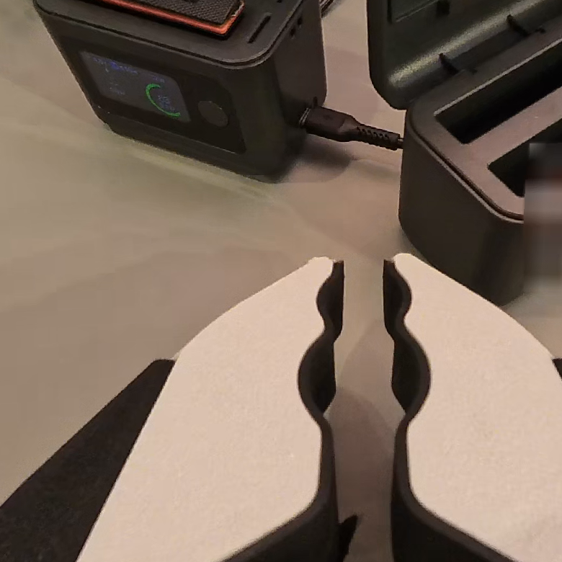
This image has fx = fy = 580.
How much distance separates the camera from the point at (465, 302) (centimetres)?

10.5 centimetres.

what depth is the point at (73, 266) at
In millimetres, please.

195 millimetres.

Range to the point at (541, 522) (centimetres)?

6.4 centimetres.

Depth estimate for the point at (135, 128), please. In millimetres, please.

209 millimetres.

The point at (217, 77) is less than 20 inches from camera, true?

Yes.

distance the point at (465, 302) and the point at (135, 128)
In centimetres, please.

14.4 centimetres.

